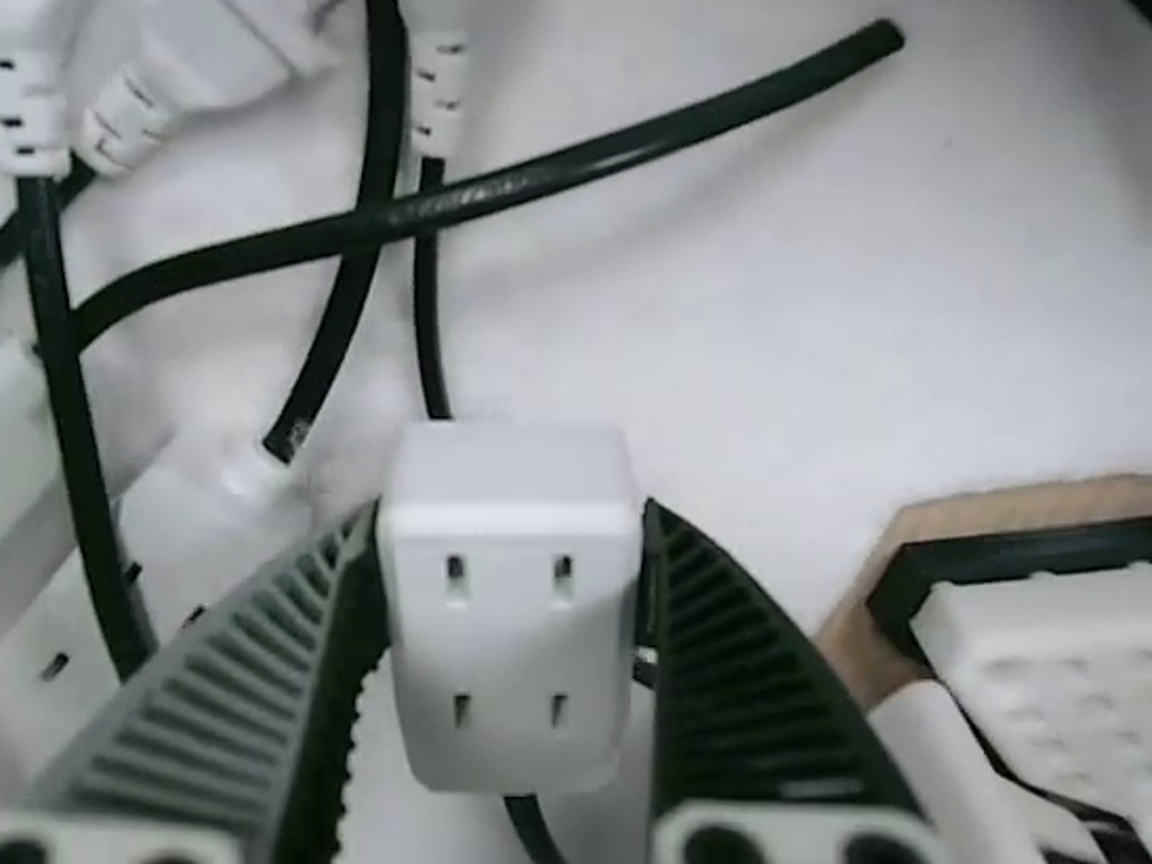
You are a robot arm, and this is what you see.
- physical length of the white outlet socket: 5.1 cm
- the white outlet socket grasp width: 2.9 cm
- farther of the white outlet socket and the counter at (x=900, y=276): The counter
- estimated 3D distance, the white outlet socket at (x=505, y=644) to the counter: 7.7 cm
